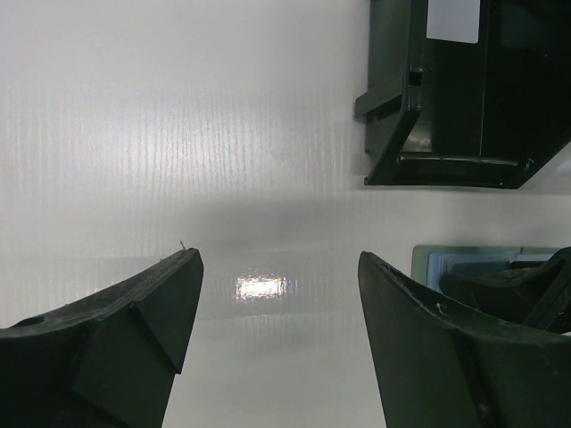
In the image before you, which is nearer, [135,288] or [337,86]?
[135,288]

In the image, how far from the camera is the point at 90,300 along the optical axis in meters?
0.09

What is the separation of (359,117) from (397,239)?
0.323 feet

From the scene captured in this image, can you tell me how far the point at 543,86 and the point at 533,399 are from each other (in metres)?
0.25

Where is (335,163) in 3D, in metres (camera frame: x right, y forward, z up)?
(0.034, 0.260, 0.040)

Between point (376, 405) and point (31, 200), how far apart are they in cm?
29.7

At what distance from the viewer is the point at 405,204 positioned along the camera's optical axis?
0.27 metres

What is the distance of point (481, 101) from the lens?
0.27m

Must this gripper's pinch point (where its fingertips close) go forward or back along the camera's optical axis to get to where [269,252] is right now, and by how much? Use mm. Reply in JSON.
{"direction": "forward", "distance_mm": 107}

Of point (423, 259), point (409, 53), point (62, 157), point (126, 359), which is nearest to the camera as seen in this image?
point (126, 359)

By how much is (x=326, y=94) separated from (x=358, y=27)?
56 millimetres

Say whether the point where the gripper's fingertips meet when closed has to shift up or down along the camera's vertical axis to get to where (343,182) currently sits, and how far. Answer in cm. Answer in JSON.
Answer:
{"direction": "up", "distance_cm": 4.3}

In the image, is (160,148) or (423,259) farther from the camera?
(423,259)

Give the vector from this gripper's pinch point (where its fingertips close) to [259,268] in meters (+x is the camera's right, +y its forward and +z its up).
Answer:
(-0.018, 0.107, -0.022)

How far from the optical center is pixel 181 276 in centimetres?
12.2

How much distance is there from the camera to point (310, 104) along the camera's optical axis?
25.3 centimetres

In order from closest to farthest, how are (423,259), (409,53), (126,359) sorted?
(126,359) < (409,53) < (423,259)

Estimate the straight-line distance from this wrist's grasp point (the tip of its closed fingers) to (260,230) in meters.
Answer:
0.11

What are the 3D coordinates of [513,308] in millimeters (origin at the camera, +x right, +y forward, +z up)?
(137, 212, -56)

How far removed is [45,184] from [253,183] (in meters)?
0.14

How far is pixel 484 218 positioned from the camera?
28.6 centimetres

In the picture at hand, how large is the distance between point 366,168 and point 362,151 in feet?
0.04

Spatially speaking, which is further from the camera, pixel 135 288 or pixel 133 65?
pixel 133 65

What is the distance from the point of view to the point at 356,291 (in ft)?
0.89

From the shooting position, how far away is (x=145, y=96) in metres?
0.23

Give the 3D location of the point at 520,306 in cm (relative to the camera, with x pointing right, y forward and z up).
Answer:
(13.8, 20.6, -5.3)

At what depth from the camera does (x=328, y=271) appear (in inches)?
10.48
